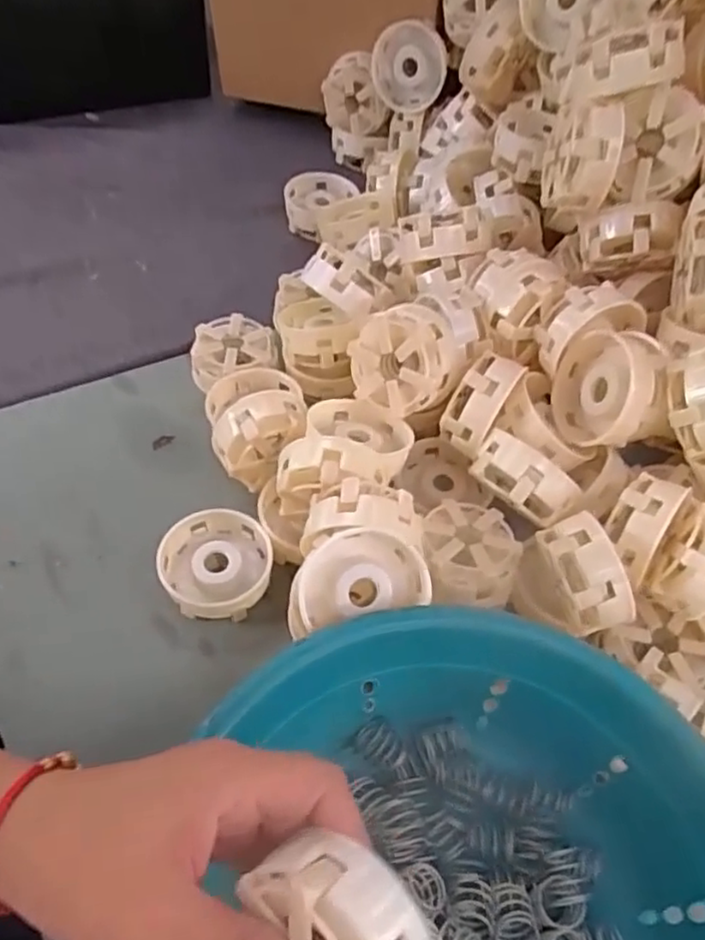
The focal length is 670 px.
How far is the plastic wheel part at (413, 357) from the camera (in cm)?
42.4
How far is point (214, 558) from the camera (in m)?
0.394
